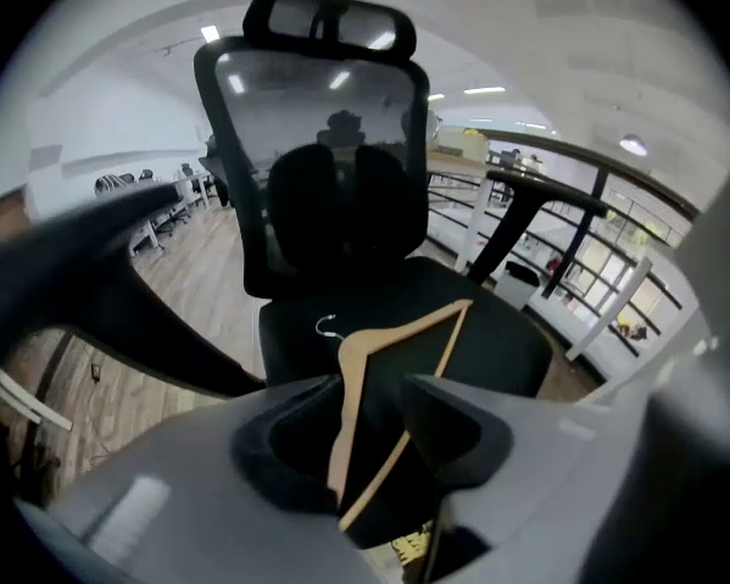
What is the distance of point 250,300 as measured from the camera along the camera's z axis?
98.0 cm

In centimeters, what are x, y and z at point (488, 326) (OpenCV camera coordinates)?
(22.8, 6.5, 30.1)

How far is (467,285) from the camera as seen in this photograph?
1.265 ft

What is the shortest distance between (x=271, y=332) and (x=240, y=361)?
2.030 feet

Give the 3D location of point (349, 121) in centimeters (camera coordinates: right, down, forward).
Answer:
(-2.7, -27.0, 22.5)

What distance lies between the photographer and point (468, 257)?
113.0 cm

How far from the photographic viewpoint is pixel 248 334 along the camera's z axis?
80.9cm

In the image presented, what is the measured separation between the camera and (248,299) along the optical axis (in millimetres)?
987

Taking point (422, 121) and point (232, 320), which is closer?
point (422, 121)

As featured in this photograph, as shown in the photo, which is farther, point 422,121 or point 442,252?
point 442,252

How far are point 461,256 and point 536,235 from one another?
1.678 feet

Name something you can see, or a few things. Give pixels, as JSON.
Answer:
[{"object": "wooden hanger", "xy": [410, 329]}]

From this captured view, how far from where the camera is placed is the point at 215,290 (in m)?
1.012

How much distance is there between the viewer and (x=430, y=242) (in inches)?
60.42

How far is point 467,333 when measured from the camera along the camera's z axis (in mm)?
289

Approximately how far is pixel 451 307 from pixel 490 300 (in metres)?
0.109

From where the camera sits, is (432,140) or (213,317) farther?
(213,317)

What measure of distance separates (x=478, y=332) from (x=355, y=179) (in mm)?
344
